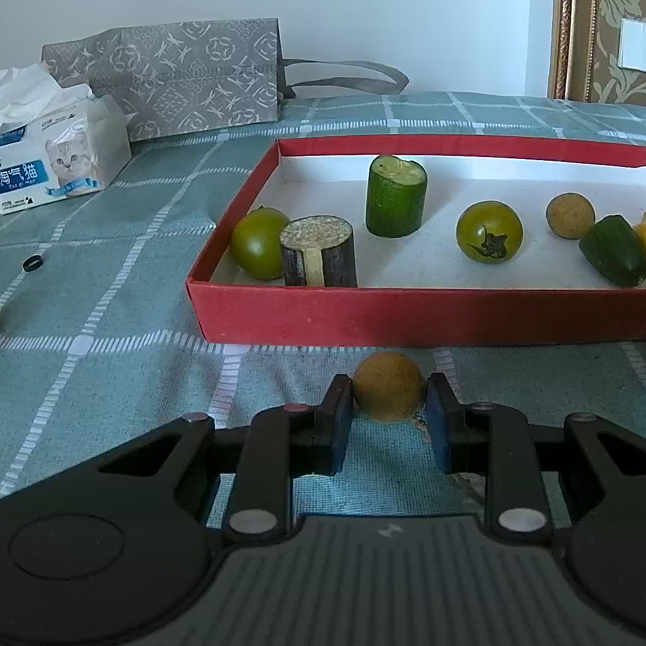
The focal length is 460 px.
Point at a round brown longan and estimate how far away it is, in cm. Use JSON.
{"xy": [388, 387], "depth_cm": 14.4}
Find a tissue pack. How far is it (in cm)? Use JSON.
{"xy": [50, 157], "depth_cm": 31.2}
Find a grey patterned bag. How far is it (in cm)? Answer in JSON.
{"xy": [173, 77], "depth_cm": 42.3}
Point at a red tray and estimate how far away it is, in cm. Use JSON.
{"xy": [455, 313], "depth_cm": 18.0}
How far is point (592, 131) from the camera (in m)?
0.477
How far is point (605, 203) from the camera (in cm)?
31.0
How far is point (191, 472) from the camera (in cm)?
7.7
